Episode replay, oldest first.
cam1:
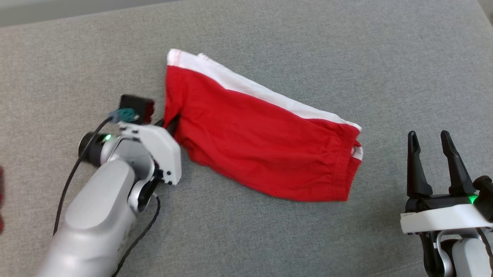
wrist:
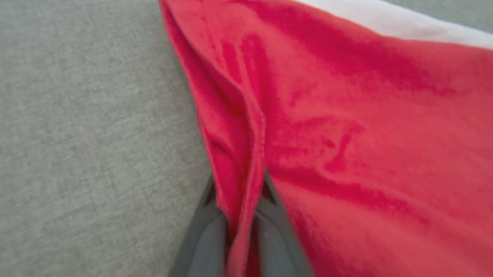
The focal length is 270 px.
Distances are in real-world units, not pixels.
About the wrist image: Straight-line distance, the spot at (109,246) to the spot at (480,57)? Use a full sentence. The spot at (109,246) and the spot at (480,57) are 18.0 cm apart.
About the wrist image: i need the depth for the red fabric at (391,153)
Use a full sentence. From where the picture was taken, the red fabric at (391,153) is about 10.8 cm away.
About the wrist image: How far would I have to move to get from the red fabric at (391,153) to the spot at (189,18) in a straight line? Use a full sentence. The red fabric at (391,153) and the spot at (189,18) sit about 10.3 cm from each other.
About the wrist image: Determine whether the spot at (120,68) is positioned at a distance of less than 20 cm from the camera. yes
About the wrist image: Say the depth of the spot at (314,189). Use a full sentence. Measured from the camera, the spot at (314,189) is 9.8 cm away.
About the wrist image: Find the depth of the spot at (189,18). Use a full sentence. Judging by eye, the spot at (189,18) is 12.0 cm from the camera.
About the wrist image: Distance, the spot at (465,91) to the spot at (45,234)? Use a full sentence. distance from the spot at (465,91) to the spot at (45,234) is roughly 18.3 cm
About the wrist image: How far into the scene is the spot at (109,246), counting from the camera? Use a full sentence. The distance from the camera to the spot at (109,246) comes out to 8.7 cm.
